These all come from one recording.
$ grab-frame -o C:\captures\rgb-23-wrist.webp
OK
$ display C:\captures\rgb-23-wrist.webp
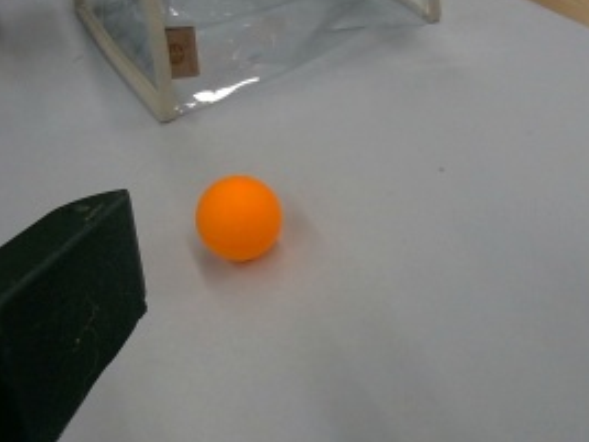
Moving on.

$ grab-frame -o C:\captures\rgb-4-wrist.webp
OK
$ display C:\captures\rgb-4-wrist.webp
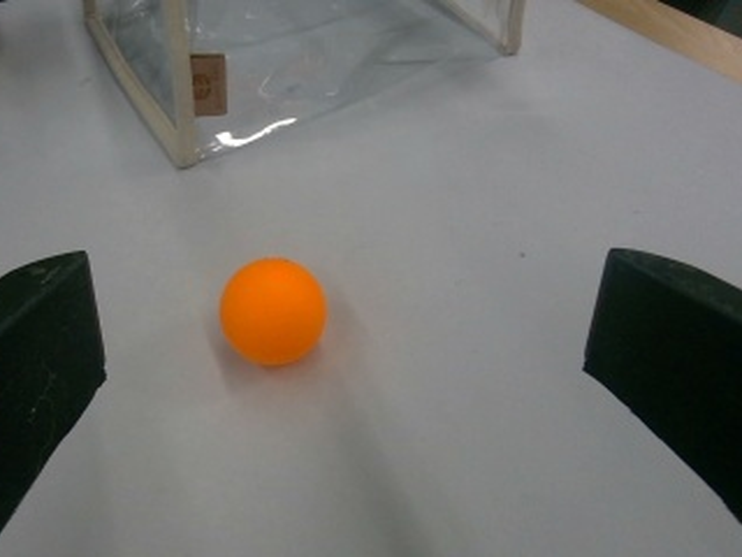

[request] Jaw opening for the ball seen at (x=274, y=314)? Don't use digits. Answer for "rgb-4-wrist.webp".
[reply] four centimetres
